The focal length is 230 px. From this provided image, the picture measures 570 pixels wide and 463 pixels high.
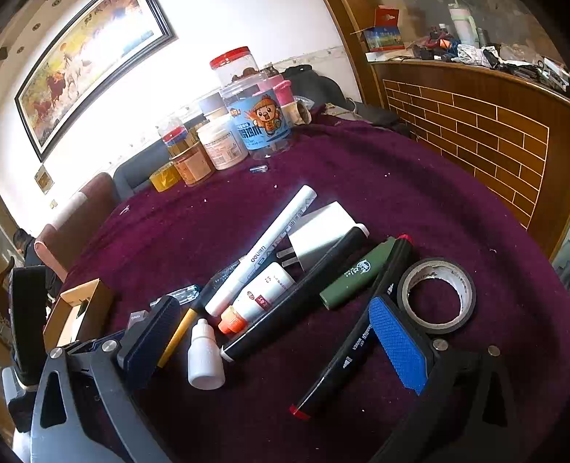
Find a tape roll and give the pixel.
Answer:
(436, 295)

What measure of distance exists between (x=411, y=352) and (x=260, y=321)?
0.358ft

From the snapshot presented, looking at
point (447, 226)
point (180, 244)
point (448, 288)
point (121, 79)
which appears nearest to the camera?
point (448, 288)

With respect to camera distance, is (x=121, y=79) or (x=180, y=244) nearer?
(x=180, y=244)

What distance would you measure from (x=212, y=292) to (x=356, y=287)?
0.13 meters

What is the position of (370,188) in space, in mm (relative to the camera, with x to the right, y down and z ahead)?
(99, -49, 244)

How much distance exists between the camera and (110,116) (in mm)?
1235

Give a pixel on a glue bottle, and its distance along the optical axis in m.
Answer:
(259, 295), 0.163 m

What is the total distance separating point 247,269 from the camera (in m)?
0.18

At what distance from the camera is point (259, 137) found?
395 millimetres

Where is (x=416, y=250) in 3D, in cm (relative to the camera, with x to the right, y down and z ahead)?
(11.0, 1.5, 16.4)

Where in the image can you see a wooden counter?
(486, 112)

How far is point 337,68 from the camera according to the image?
4.477 feet

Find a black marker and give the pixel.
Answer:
(354, 342)

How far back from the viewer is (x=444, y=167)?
19.9 centimetres

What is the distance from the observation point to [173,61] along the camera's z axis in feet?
3.74

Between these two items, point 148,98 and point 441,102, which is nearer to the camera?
point 441,102

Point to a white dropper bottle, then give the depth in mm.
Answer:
(205,353), 135 mm

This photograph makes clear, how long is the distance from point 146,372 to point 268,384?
9.0 cm

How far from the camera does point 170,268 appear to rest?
0.27m

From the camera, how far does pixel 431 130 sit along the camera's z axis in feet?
2.48

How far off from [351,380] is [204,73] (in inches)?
70.38
